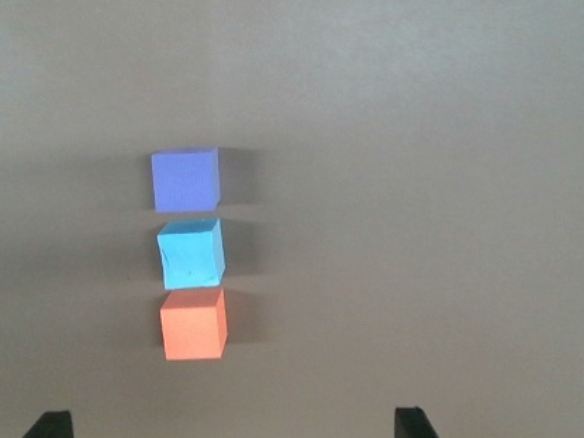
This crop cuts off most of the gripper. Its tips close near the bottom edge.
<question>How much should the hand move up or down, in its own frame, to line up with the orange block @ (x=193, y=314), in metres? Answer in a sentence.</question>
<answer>In the gripper's own frame, the vertical correction needed to align with the orange block @ (x=193, y=314) is 0.094 m down.</answer>
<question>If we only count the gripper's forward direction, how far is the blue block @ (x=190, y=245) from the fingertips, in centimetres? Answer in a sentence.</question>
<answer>Only counting the approach direction, the blue block @ (x=190, y=245) is forward of the fingertip plane by 42.8 cm.</answer>
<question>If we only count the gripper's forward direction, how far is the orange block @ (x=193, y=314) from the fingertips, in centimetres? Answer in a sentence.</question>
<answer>Only counting the approach direction, the orange block @ (x=193, y=314) is forward of the fingertip plane by 42.3 cm.</answer>
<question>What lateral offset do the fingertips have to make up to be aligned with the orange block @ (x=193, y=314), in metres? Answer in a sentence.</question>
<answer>Measured sideways from the fingers, the position of the orange block @ (x=193, y=314) is 0.070 m to the left.</answer>
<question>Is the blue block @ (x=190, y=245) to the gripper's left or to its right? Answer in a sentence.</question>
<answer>Relative to my fingers, the blue block @ (x=190, y=245) is on my left.</answer>
